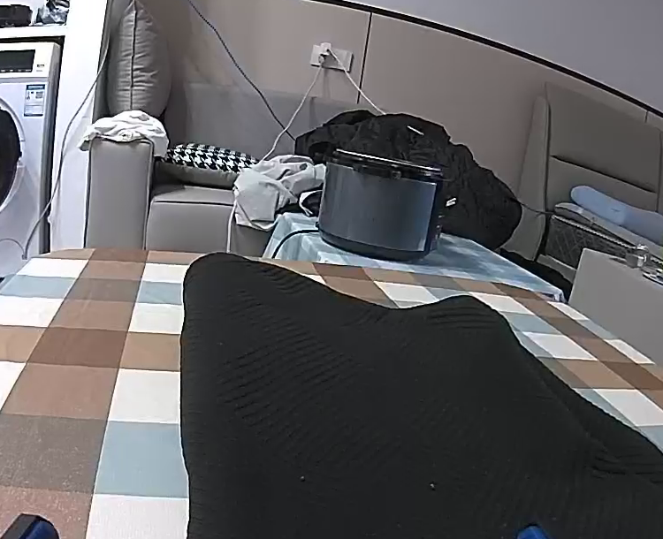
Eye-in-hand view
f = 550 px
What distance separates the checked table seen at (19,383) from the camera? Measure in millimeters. 307 mm
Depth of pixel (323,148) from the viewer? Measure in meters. 1.924 m
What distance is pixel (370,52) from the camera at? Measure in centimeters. 269.2 cm
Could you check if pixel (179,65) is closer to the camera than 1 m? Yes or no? No
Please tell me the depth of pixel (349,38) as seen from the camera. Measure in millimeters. 2652 mm
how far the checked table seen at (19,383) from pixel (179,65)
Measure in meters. 2.517 m
